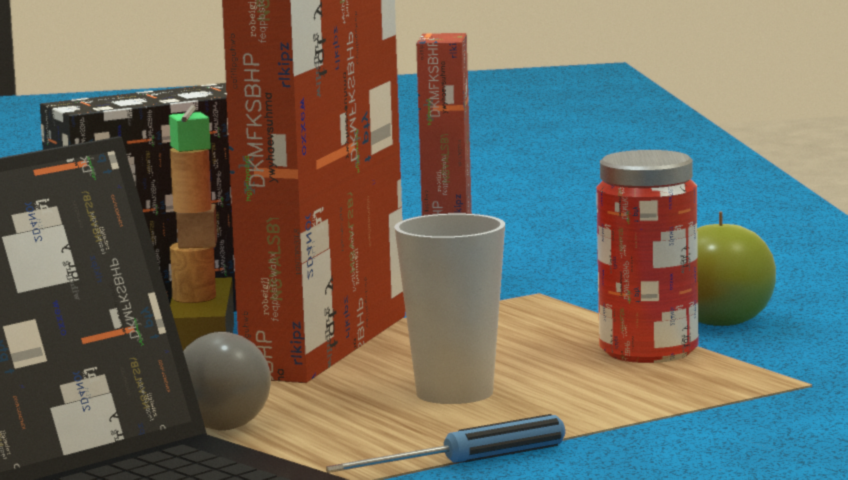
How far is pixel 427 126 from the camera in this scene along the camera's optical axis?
2107 millimetres

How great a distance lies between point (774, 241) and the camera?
223.8cm

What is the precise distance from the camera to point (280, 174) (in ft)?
5.998

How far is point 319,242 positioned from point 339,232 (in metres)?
0.036

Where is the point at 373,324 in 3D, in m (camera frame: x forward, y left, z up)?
(1.966, 0.036, -0.061)

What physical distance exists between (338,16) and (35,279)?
333 mm

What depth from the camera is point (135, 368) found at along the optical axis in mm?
1686

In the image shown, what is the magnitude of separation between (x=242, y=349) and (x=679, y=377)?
30.8cm

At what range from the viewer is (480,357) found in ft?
5.879

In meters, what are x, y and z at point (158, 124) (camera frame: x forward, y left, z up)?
(2.007, 0.195, 0.085)

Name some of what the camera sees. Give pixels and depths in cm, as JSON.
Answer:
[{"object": "cylinder", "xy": [192, 274], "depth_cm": 193.5}, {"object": "box", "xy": [444, 123], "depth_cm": 210.5}]

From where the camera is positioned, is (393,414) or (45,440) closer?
(45,440)

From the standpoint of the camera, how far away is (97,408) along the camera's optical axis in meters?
1.662

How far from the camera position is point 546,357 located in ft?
6.241

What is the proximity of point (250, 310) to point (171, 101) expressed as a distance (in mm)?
228

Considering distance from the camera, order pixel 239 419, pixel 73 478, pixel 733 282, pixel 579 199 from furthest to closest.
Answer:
pixel 579 199, pixel 733 282, pixel 239 419, pixel 73 478

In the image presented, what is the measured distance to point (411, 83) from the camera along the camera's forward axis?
3066 millimetres

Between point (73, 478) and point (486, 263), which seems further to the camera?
point (486, 263)
